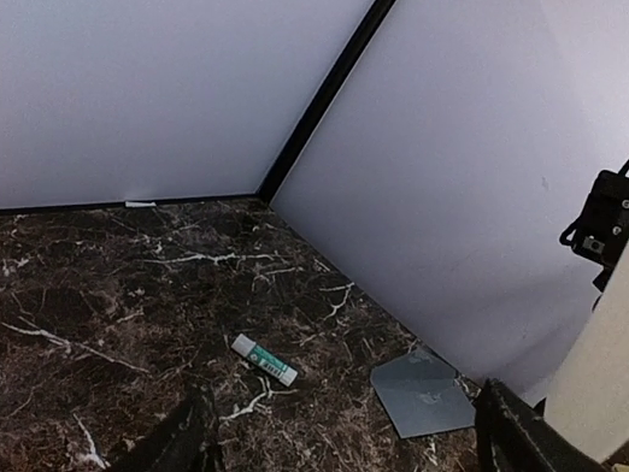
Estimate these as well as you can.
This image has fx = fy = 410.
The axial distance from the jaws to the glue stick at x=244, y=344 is 30 cm.
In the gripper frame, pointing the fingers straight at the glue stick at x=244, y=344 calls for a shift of 12 cm left and 29 cm down.
